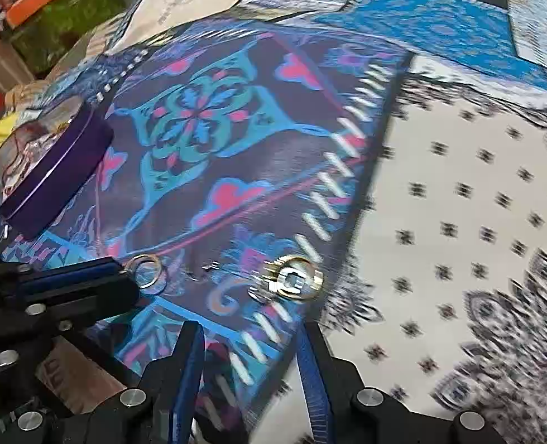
Q: Need depth of point (x=283, y=443) from the camera.
1: 163 millimeters
2: 102 millimeters
A: 2
Q: Point (x=16, y=202) — depth?
1: 21 millimeters
2: 42 millimeters
3: 82 millimeters
4: 162 millimeters
A: 4
Q: Guess how far point (x=389, y=328) is from the lens.
1: 22 millimeters
2: 39 millimeters
3: 70 millimeters
4: 127 millimeters
A: 4
Q: What is the depth value of point (x=1, y=71)?
1: 1238 millimeters
2: 564 millimeters
3: 835 millimeters
4: 1835 millimeters
A: 1
Q: How far is point (x=402, y=109) from me, looking through this camera?
1: 157 millimeters
2: 93 millimeters
3: 56 millimeters
A: 1
Q: What's the depth to point (x=345, y=15)?
1: 639 millimeters
2: 323 millimeters
3: 163 millimeters
4: 83 millimeters
A: 2
Q: how far away is point (x=270, y=173) from the camera in this shot
1: 161 millimeters
2: 324 millimeters
A: 1
